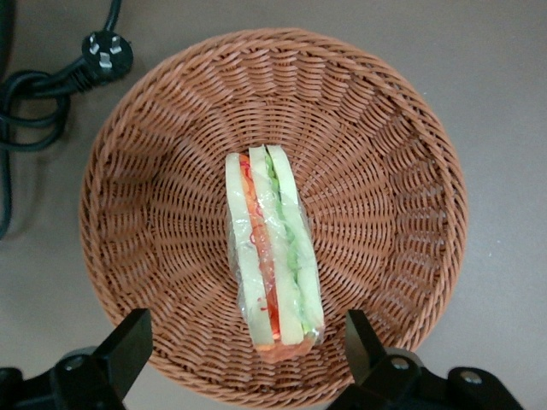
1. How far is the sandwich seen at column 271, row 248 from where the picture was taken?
The depth is 21.2 centimeters.
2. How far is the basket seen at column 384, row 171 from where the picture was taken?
The depth is 28.3 centimeters.
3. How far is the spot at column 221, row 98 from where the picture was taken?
The depth is 27.1 centimeters.
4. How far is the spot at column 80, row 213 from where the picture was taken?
The depth is 25.0 centimeters.
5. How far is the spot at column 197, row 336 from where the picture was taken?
The depth is 29.4 centimeters.
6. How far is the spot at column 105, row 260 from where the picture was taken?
The depth is 26.1 centimeters.
